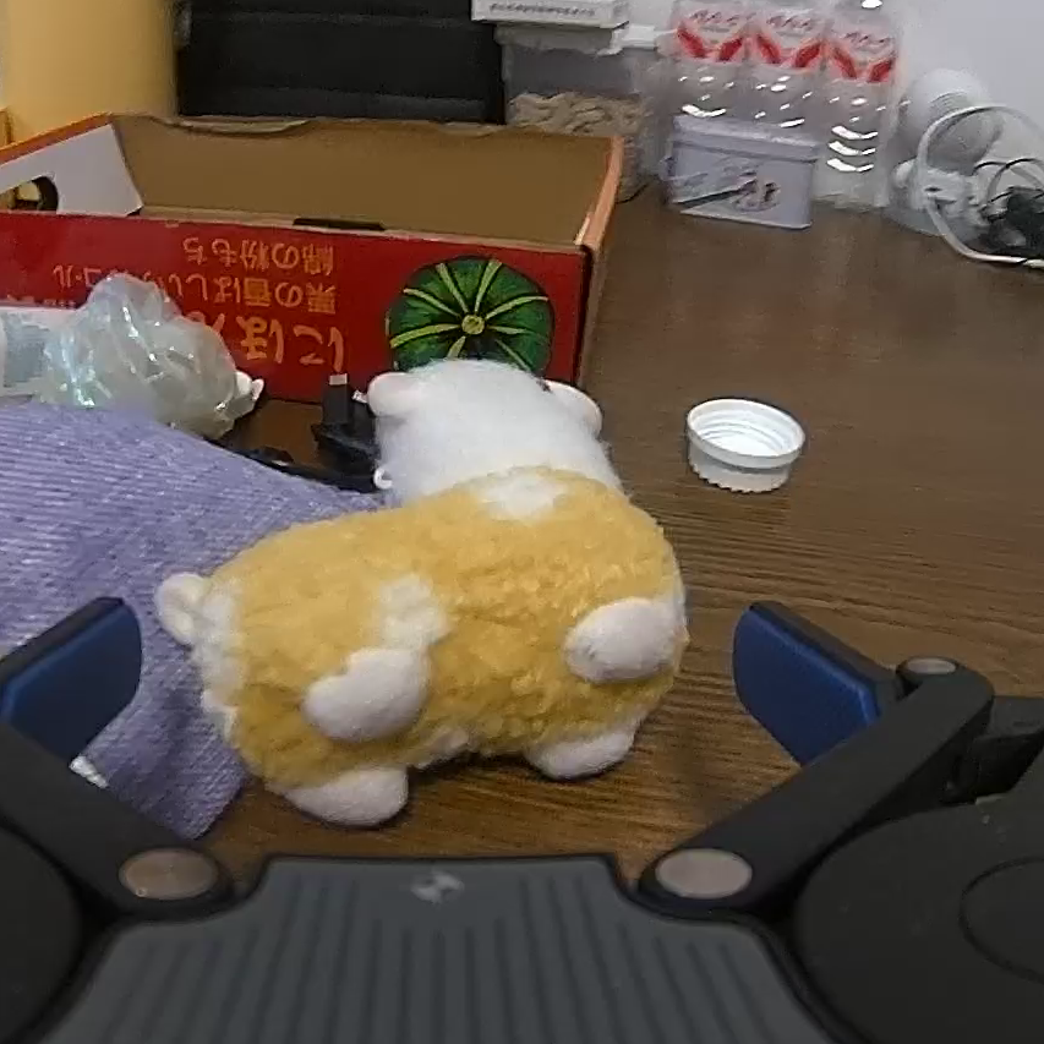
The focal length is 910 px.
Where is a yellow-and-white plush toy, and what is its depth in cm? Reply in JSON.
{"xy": [451, 611], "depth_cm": 16.6}
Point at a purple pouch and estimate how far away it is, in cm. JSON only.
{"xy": [97, 537], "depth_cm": 18.4}
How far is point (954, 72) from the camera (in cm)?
61.0
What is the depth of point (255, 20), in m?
0.68
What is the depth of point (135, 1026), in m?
0.04
